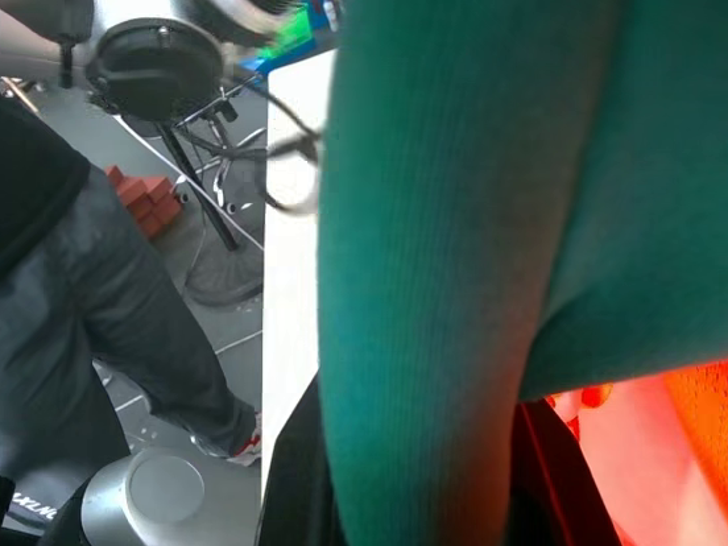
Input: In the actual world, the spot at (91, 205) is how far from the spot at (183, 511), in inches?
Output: 18.1 in
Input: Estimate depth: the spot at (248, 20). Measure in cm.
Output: 26.0 cm
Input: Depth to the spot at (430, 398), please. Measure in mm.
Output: 53 mm
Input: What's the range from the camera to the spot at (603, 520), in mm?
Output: 60 mm
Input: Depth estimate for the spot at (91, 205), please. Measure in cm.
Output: 66.2 cm
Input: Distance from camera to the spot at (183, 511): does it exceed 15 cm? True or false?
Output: true
